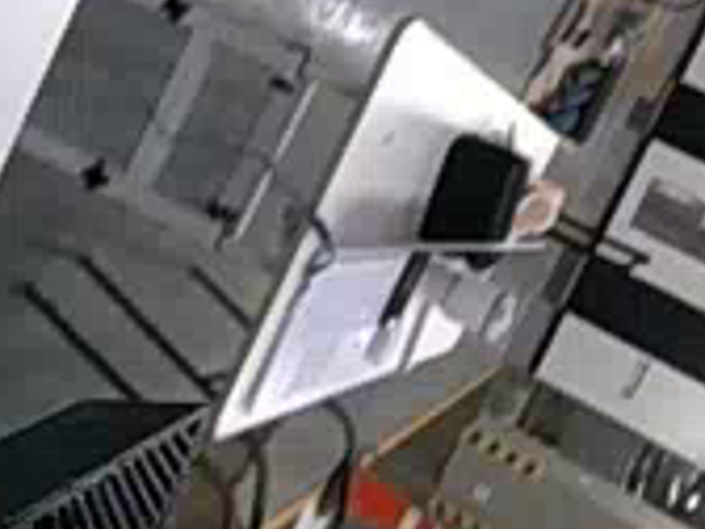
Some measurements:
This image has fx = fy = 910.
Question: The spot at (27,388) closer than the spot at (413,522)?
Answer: Yep

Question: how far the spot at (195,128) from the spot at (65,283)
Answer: Approx. 0.44 meters

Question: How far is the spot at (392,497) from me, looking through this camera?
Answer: Approx. 4.80 meters

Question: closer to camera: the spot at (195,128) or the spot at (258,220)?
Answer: The spot at (195,128)

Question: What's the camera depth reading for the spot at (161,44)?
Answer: Approx. 1.90 meters

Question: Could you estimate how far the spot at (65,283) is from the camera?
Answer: Approx. 2.09 meters

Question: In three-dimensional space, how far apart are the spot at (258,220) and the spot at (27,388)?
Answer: Approx. 0.77 meters

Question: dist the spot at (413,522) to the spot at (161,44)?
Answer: Approx. 3.47 meters

